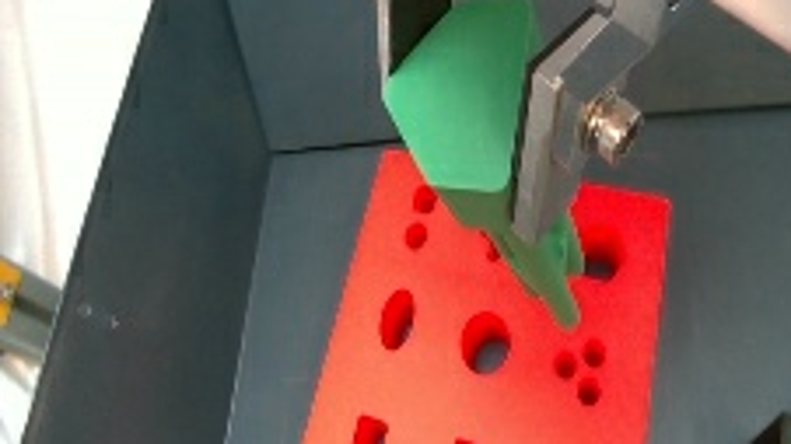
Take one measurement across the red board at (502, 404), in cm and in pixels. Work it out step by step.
Real span ≈ 22.7 cm
Edge pixels: (323, 374), (644, 428)
Span in pixels = √((644 - 323)² + (428 - 374)²) = 326 px
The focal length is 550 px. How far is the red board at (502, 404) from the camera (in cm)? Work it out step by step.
Depth = focal length · real span / span in pixels = 550 · 22.7 / 326 = 38.3 cm
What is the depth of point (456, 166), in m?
0.134
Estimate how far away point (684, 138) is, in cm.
46.2
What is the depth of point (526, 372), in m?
0.378
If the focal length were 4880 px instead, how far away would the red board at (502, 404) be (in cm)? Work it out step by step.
Depth = focal length · real span / span in pixels = 4880 · 22.7 / 326 = 339.8 cm
